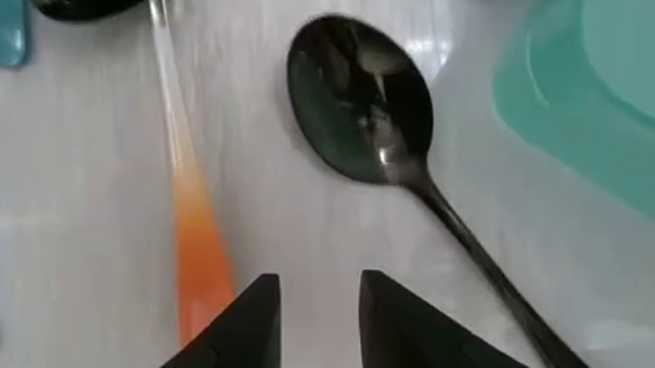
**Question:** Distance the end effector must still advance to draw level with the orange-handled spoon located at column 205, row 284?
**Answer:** 4.7 centimeters

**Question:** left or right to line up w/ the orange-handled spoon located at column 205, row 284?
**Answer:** left

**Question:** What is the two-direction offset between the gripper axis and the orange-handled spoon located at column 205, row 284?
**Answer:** 3.0 centimeters left, 2.3 centimeters down

